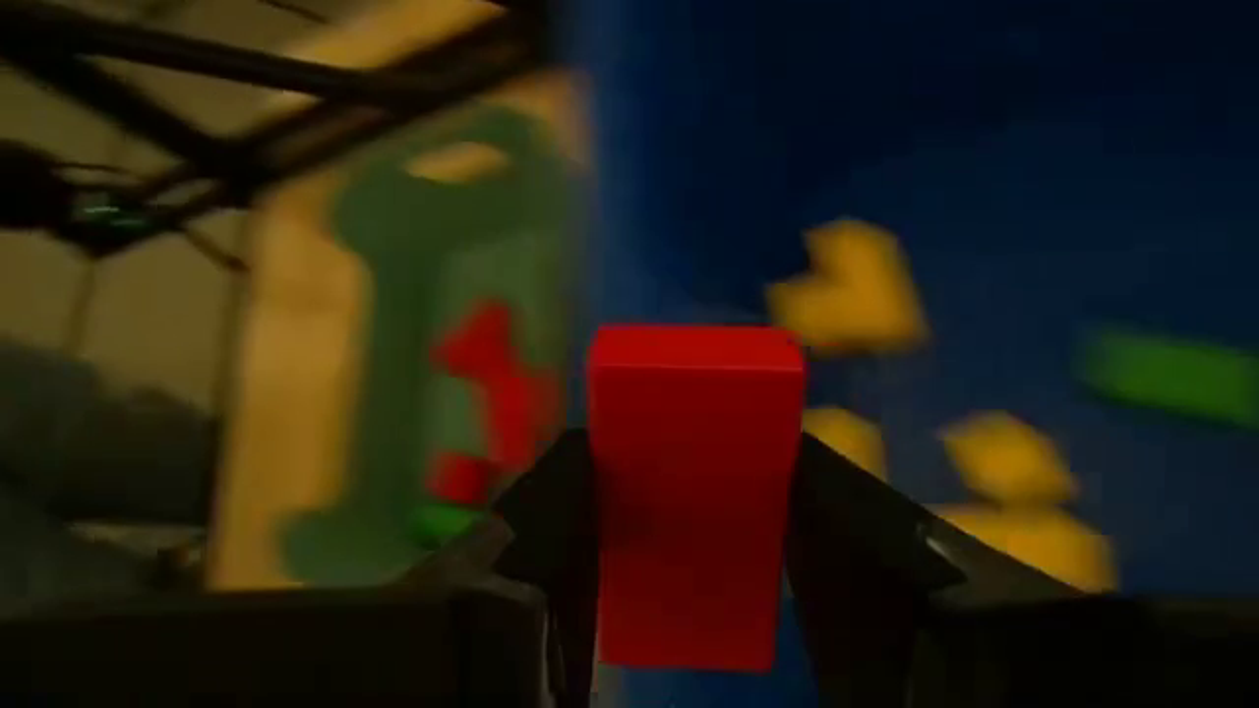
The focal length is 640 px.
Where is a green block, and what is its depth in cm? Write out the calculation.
Pixel: (1187, 376)
Opposite edges: (1167, 408), (1180, 340)
Apparent size = √((1180 − 1167)² + (408 − 340)²) = 69 px
Actual size ≈ 3.3 cm
Depth = focal length × actual size ÷ apparent size = 640 × 3.3 ÷ 69 = 30.6 cm
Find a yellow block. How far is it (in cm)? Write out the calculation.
Pixel: (1008, 459)
Opposite edges: (981, 413), (1031, 502)
Apparent size = √((1031 − 981)² + (502 − 413)²) = 102 px
Actual size ≈ 5.0 cm
Depth = focal length × actual size ÷ apparent size = 640 × 5.0 ÷ 102 = 31.4 cm
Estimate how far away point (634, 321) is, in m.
0.213
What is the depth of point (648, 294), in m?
0.224
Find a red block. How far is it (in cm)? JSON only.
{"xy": [697, 386], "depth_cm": 8.9}
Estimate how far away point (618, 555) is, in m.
0.099
